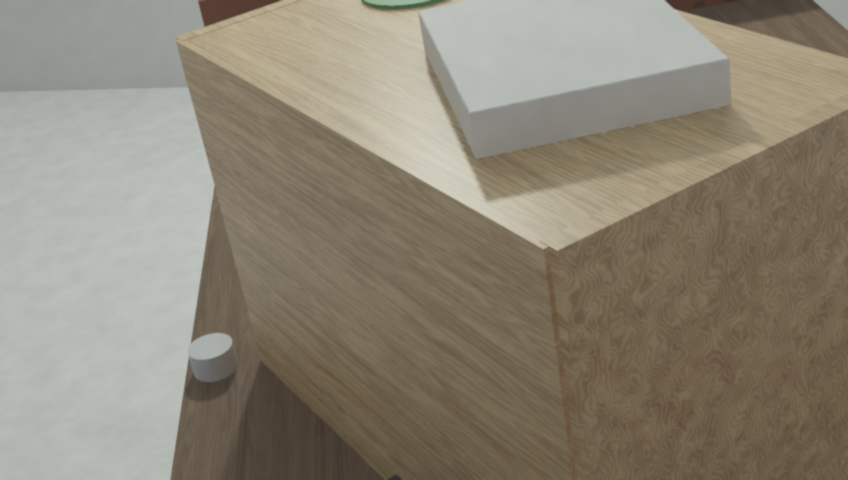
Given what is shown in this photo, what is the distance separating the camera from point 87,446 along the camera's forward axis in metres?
2.33

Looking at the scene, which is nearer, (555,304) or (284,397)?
(555,304)

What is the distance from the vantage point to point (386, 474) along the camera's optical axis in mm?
1012

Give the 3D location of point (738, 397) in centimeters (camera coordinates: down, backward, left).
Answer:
(9.8, -77.2, -19.6)

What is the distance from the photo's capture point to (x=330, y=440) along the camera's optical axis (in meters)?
1.08

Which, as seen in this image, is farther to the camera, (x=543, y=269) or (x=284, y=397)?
(x=284, y=397)

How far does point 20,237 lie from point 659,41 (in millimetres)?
2643

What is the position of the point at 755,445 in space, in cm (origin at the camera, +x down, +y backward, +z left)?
(13.3, -80.0, -21.4)

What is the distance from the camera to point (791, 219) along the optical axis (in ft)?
2.43

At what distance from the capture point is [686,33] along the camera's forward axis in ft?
2.60

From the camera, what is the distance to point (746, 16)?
5.850 ft

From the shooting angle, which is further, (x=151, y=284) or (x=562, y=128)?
(x=151, y=284)

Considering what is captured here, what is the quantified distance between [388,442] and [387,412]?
0.04 m

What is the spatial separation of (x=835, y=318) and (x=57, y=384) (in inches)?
79.46

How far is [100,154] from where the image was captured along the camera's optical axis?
139.44 inches

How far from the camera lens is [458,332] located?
781mm

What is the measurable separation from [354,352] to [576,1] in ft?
1.03
